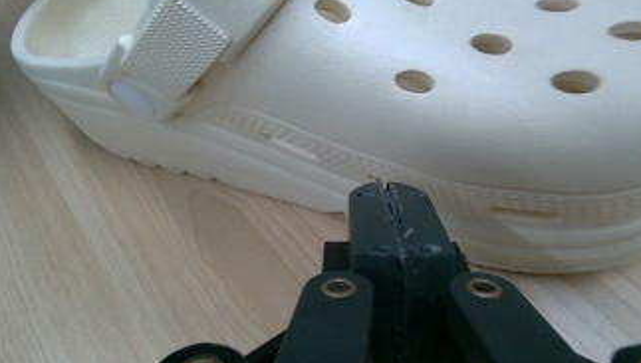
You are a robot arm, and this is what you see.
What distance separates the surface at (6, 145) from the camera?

240 millimeters

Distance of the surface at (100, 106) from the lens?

182 millimeters

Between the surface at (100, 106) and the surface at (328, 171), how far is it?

106 millimeters

